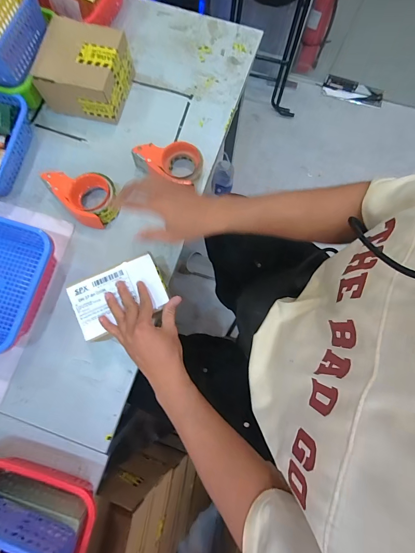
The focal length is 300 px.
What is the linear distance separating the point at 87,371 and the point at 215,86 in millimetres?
682

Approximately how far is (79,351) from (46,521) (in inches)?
9.84

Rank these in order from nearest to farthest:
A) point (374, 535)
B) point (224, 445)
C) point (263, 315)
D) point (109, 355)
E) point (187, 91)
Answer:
point (374, 535), point (224, 445), point (263, 315), point (109, 355), point (187, 91)

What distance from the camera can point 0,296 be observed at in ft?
1.844

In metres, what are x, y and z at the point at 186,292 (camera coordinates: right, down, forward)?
(-0.094, 0.067, 1.314)

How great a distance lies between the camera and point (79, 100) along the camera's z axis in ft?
1.968

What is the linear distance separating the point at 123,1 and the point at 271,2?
0.722 m

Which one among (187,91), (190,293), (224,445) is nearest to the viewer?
(224,445)

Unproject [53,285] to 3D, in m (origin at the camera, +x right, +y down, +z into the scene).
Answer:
(-0.307, 0.018, 0.585)

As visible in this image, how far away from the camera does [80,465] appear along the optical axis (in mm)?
533

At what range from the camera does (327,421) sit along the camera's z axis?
26.6cm

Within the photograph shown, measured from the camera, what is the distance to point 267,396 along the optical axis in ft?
1.313

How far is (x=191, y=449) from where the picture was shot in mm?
402

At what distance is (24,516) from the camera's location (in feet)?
1.372

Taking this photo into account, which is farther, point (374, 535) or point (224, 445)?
point (224, 445)

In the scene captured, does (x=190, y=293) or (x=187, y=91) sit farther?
(x=190, y=293)

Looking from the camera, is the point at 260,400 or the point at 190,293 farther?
the point at 190,293

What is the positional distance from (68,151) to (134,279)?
372 millimetres

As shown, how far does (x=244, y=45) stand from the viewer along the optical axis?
0.707 meters

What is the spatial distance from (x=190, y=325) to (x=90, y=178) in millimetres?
837

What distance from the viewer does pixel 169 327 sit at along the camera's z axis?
17.95 inches

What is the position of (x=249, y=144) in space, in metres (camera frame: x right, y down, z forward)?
(0.213, -0.678, 1.497)

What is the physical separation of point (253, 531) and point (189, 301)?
1007 mm
